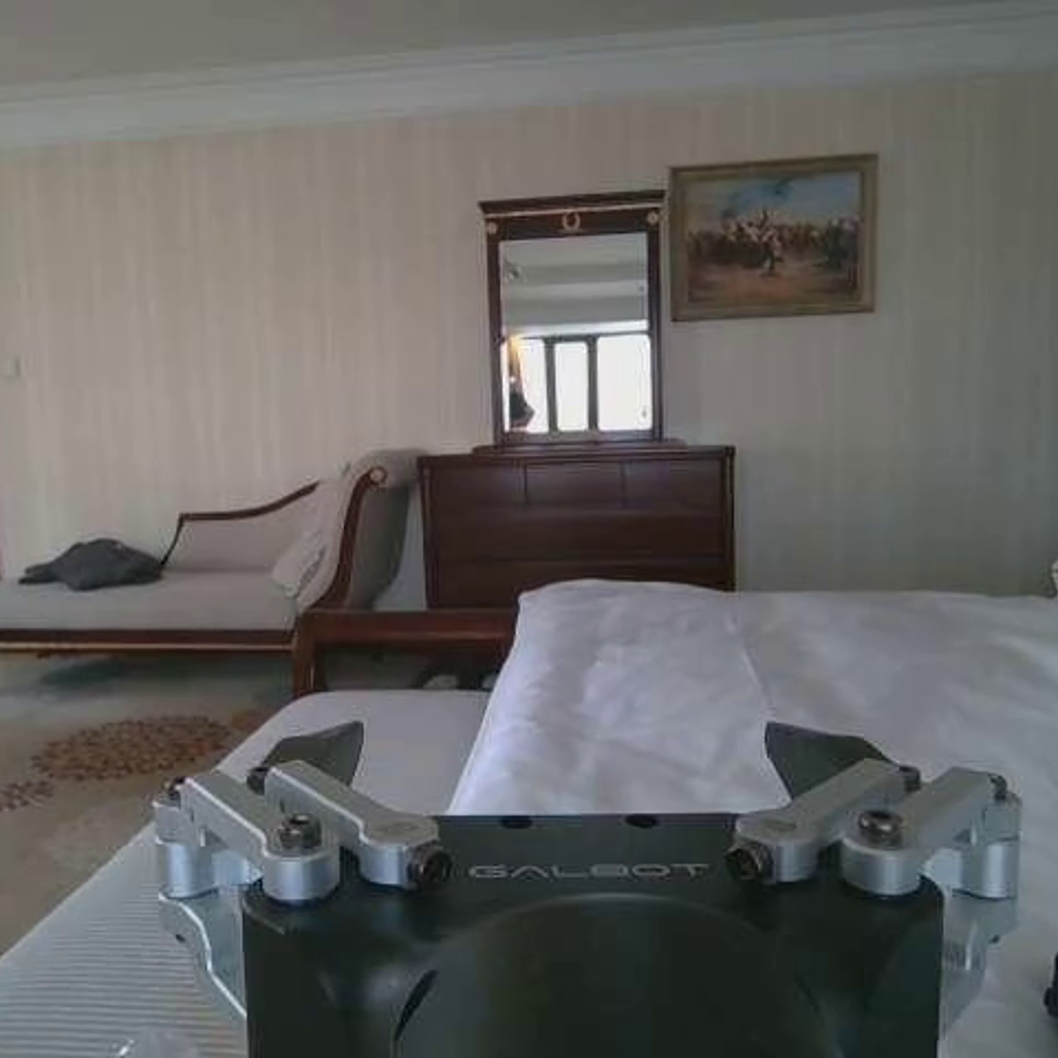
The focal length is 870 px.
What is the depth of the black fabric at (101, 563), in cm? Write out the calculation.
True span ≈ 50.8 cm
Endpoints: (24, 574), (153, 557)
Span in the image = sqrt((153 - 24)^2 + (574 - 557)^2) = 130 px
Distance = focal length * true span / span in the image = 870 * 50.8 / 130 = 340.0 cm
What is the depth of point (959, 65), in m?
3.170
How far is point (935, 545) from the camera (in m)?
3.378
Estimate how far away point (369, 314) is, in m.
3.504
